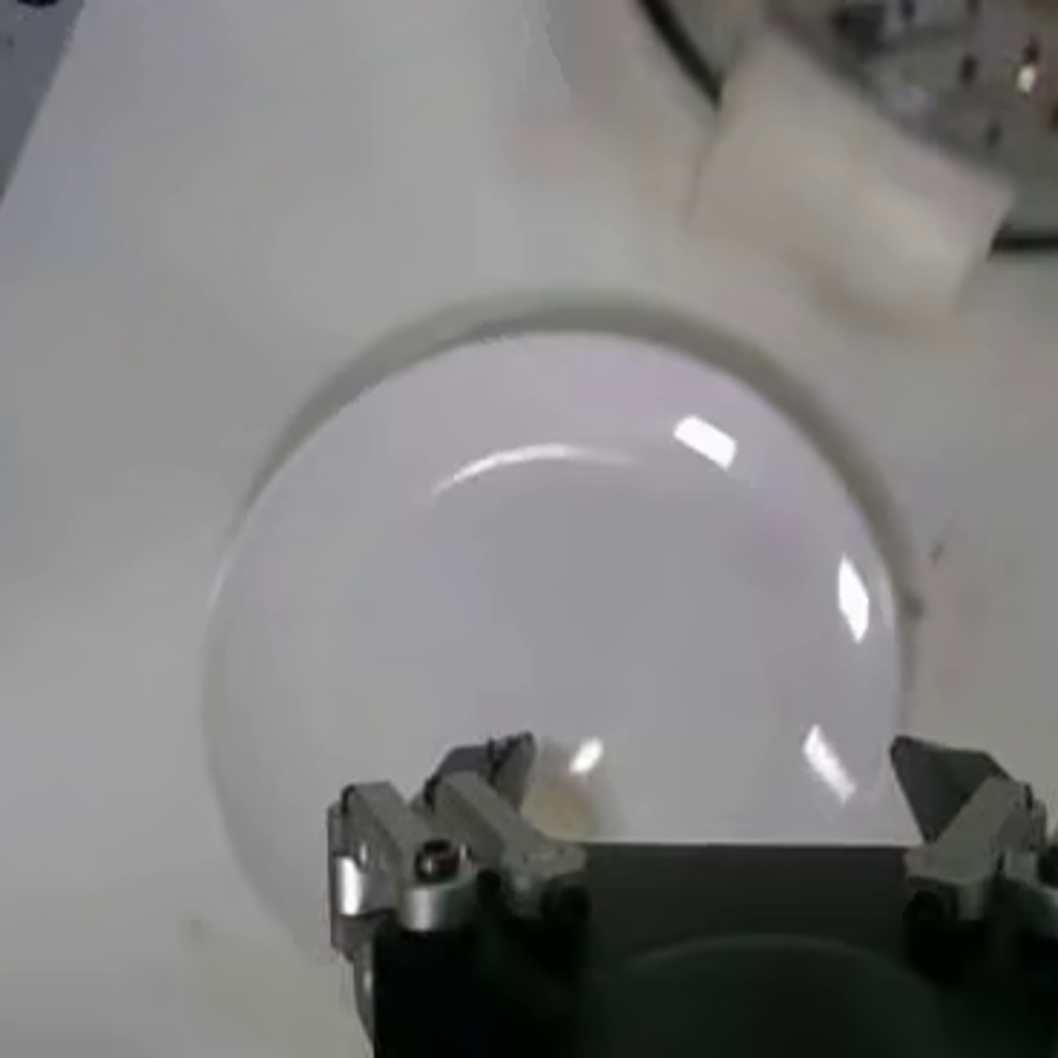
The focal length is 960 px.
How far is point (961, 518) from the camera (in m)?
0.493
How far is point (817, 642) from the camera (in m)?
0.475
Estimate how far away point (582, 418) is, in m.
0.440
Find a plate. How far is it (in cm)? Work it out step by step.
Pixel: (562, 633)
Edge pixels: (207, 657), (882, 563)
Apparent size = sqrt((882 - 207)^2 + (657 - 563)^2) = 682 px
Actual size: about 31.8 cm
Depth = focal length * actual size / apparent size = 960 * 31.8 / 682 = 44.8 cm
